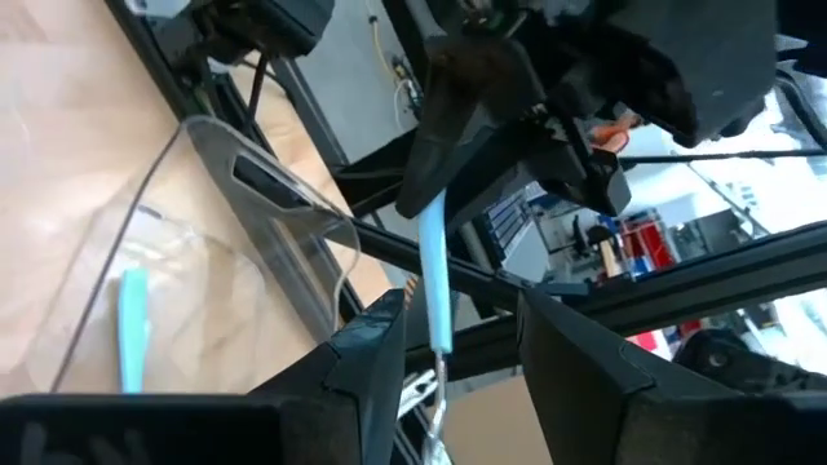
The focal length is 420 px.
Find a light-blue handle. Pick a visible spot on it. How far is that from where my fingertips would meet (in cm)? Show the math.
Where the fingertips would meet: pixel (456, 309), depth ≈ 11.0 cm
Light-blue handle: pixel (432, 217), depth ≈ 18.4 cm
Forward = object depth - fingertip depth = 18.4 - 11.0 = 7.4 cm
Right of the fingertips ≈ -0.4 cm
Down from the fingertips ≈ -2.7 cm
Distance = sqrt(forward^2 + right^2 + down^2) = sqrt(7.4^2 + (-0.4)^2 + (-2.7)^2) = 7.9 cm
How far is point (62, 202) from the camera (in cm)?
27.6
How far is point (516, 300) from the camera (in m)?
0.350
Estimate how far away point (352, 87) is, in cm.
256.5
